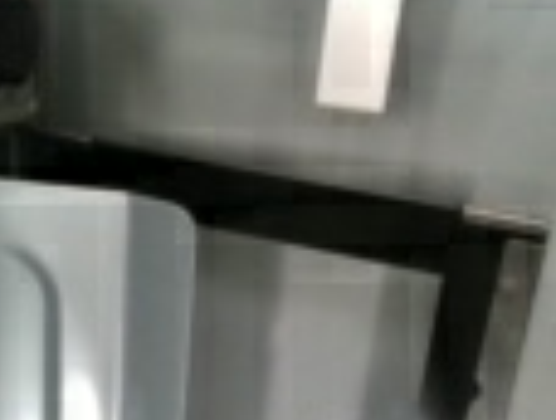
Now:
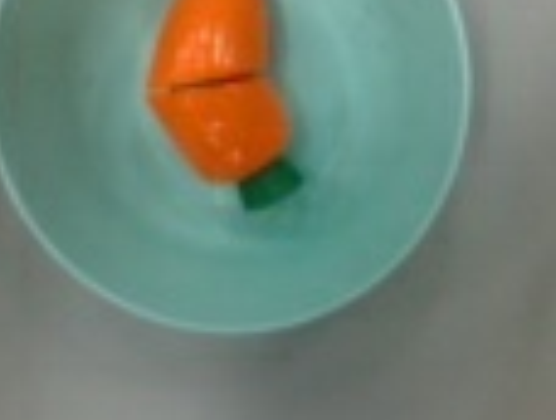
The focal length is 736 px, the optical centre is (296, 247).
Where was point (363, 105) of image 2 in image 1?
out of view
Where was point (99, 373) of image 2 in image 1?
out of view
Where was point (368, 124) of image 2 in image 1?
out of view
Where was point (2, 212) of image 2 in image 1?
out of view
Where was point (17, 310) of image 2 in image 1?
out of view
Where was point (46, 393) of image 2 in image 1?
out of view
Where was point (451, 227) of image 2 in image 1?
out of view
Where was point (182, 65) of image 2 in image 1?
out of view
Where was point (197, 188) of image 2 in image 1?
out of view
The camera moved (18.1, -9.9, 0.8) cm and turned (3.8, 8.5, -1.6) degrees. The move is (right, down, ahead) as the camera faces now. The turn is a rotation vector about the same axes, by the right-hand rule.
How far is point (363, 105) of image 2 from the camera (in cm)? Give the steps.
In image 1: out of view, so can't triangulate
Depth ≈ 24.0 cm
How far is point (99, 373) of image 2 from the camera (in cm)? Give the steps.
In image 1: out of view, so can't triangulate
Depth ≈ 26.9 cm
